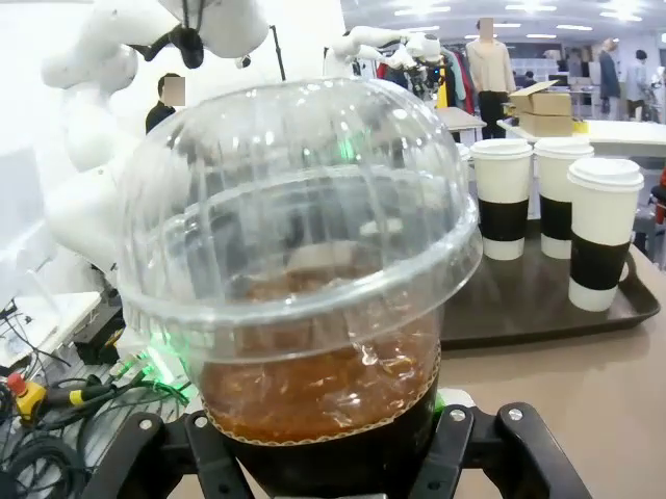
### So how far away from us is the surface at 255,212 in this picture?
[A] 3 in
[B] 5 in
A

### The surface at 199,332 is how far from the surface at 636,74?
[A] 257 in
[B] 142 in
A

### What depth does the camera see the surface at 199,332 at?
[A] 3 in
[B] 2 in
[C] 4 in
[D] 1 in
A

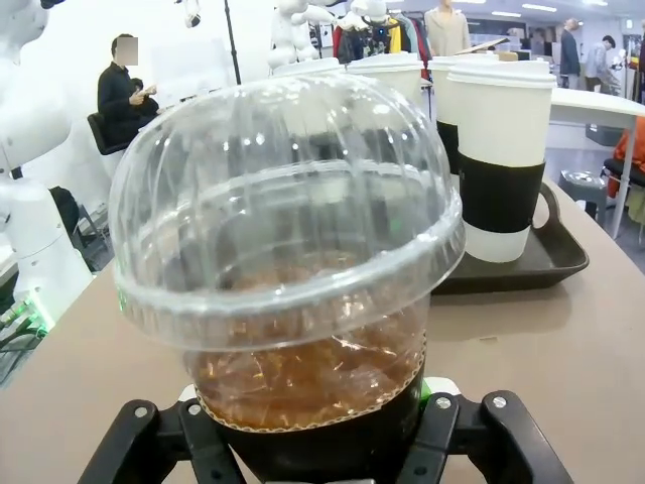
### So how far away from us is the surface at 338,459 in this picture?
[A] 6 in
[B] 3 in
B

### The surface at 503,192 is how far from the surface at 133,335?
[A] 8 in
[B] 13 in
[C] 22 in
[D] 4 in
B

### What depth does the camera see the surface at 425,249 at?
[A] 3 in
[B] 2 in
A

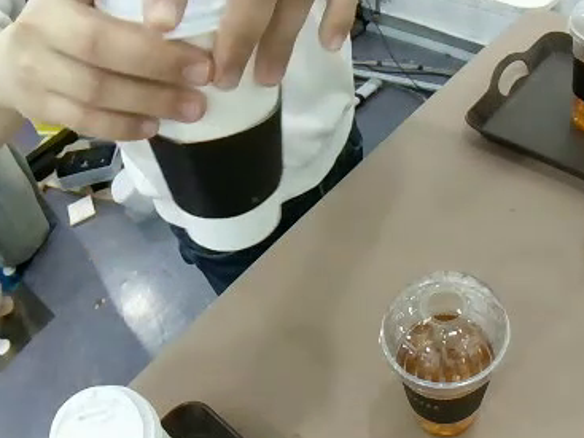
### So how far away from us is the surface at 105,274 in this picture?
[A] 78 in
[B] 27 in
[C] 46 in
A

### The surface at 150,340 is how far from the surface at 225,13?
[A] 65 in
[B] 99 in
[C] 42 in
[D] 28 in
A

### What depth does the camera see the surface at 150,340 at?
[A] 35 in
[B] 133 in
[C] 69 in
C

